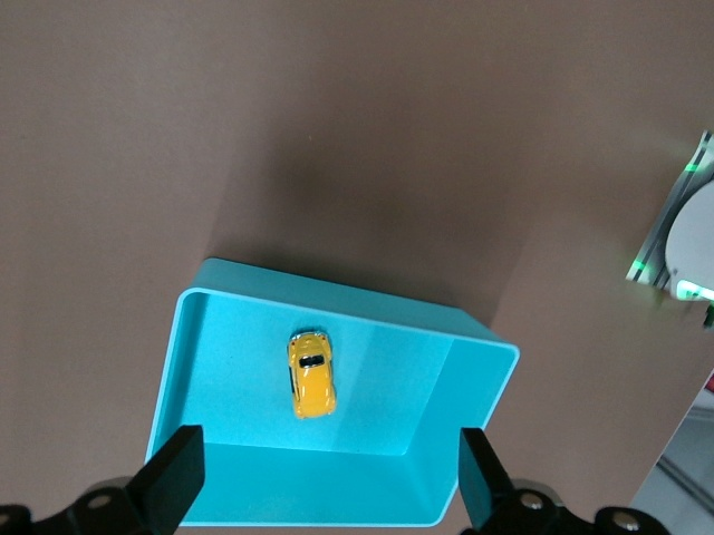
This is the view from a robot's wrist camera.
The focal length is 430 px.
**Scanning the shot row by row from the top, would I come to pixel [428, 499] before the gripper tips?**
No.

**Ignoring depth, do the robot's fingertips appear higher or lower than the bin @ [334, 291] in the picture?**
The robot's fingertips are lower in the picture.

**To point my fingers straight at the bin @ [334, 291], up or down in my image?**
It has to go up to point at the bin.

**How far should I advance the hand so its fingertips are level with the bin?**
The bin is 26.5 centimetres ahead.

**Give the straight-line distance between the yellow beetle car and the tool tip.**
Around 30.2 centimetres to the yellow beetle car.

